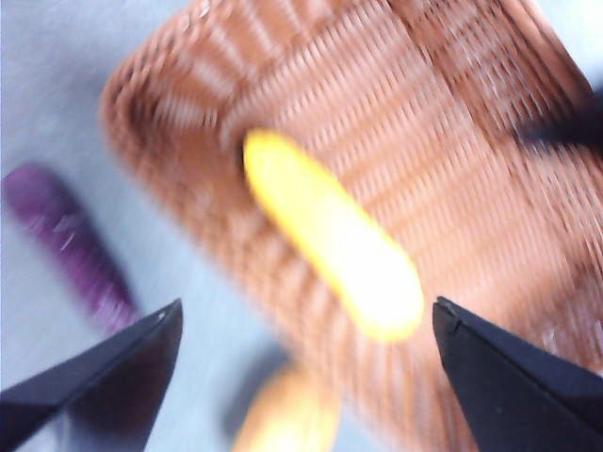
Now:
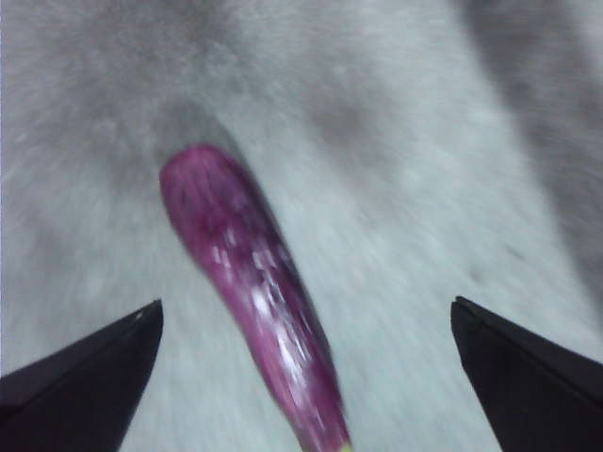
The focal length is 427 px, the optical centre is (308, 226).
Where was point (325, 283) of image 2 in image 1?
[133, 243]
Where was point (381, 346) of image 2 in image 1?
[180, 279]
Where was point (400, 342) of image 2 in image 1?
[194, 275]
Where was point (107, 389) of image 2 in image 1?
on the gripper
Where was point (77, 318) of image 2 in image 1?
out of view
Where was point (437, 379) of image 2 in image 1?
[224, 297]
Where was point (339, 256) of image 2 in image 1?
[141, 224]
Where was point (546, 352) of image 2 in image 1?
on the gripper
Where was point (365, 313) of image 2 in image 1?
[165, 259]
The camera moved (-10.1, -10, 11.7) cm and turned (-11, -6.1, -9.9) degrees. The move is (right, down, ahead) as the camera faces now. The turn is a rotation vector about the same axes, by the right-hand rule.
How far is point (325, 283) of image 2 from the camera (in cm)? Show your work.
Same point in image 1: (133, 243)
Lens distortion: small
Corrected for the turn = (133, 243) rotated by (11, 6.1, 9.9) degrees = (188, 136)
Shift in y = 136 - 283 = -147 px
Pixels from centre = 136 - 226 = -90 px
Depth = (focal length * move down - pixels from centre * move ahead) / shift = (427 * (-10) - (-90) * 11.7) / (-147) = (-4270 - (-1053)) / (-147) = -3217 / (-147) = 21.9 cm
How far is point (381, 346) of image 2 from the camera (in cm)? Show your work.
Same point in image 1: (180, 279)
Lens distortion: small
Corrected for the turn = (180, 279) rotated by (11, 6.1, 9.9) degrees = (228, 178)
Shift in y = 178 - 346 = -168 px
Pixels from centre = 178 - 226 = -48 px
Depth = (focal length * move down - pixels from centre * move ahead) / shift = (427 * (-10) - (-48) * 11.7) / (-168) = (-4270 - (-561.6)) / (-168) = -3708.4 / (-168) = 22.1 cm
